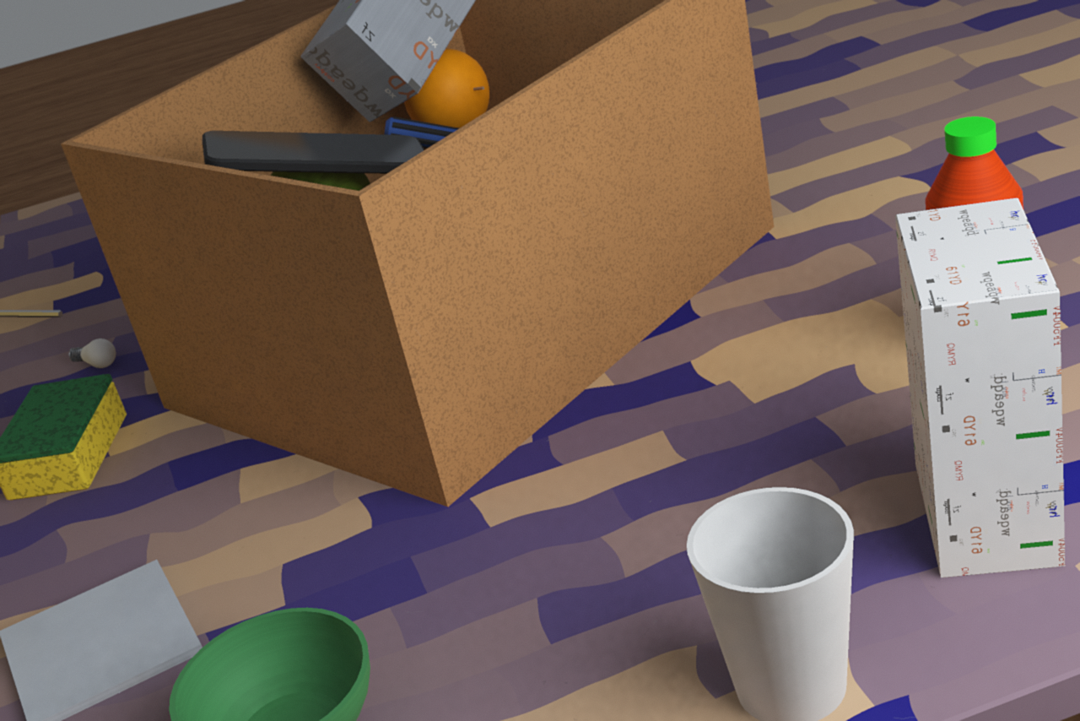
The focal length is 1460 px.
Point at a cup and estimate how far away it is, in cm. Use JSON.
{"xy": [783, 624], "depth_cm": 66.9}
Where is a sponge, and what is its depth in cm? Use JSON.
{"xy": [59, 436], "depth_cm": 103.0}
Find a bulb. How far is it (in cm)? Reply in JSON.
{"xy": [94, 353], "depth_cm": 117.9}
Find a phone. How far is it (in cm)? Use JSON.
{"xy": [308, 151], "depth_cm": 99.5}
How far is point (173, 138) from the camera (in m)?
1.069
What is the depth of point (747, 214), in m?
1.139
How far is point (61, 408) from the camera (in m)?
1.066
